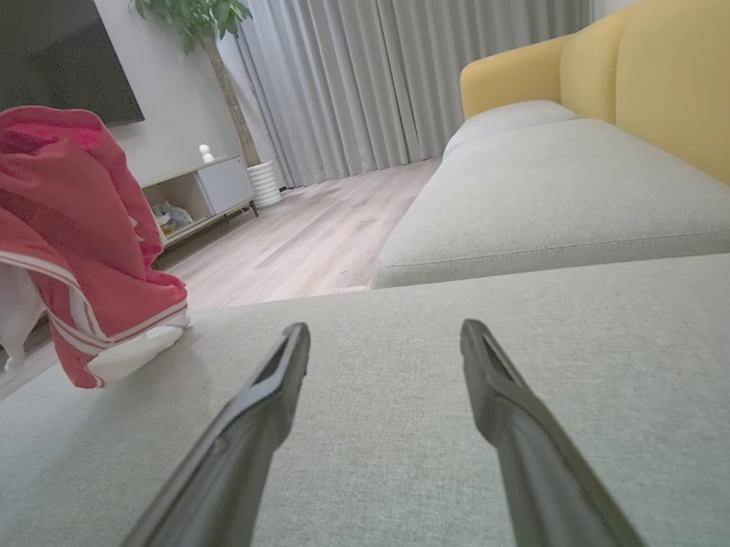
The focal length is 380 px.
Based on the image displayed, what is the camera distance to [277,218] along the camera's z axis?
288.6cm

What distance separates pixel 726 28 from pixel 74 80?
285.8cm

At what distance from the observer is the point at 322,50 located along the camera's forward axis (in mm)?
3508

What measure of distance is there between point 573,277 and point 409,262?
0.276 metres

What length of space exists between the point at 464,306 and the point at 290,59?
154.62 inches

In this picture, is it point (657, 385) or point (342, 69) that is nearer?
point (657, 385)

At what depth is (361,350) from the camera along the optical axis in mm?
303

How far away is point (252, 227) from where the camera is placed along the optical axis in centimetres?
281.0

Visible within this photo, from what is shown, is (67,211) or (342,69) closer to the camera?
(67,211)

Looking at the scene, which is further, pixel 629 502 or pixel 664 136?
pixel 664 136

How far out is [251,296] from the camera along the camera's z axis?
1574 millimetres

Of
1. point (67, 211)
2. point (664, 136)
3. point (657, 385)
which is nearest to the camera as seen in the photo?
point (657, 385)

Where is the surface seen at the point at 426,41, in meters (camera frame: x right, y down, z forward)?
(0.518, -1.931, 3.228)

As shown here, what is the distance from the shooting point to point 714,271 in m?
0.291

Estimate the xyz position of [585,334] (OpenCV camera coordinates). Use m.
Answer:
(0.152, 0.042, 0.249)

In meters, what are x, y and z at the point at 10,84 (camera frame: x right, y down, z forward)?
(-1.762, -0.940, 1.910)

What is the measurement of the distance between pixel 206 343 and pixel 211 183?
8.446 feet

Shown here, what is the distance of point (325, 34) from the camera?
11.291 feet

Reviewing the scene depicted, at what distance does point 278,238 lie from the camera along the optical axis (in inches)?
92.55

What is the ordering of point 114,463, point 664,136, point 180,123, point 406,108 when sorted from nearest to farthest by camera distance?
point 114,463, point 664,136, point 180,123, point 406,108

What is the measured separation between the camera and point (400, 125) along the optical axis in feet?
11.704

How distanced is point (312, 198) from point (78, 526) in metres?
3.187

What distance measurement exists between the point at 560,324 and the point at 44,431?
458 mm
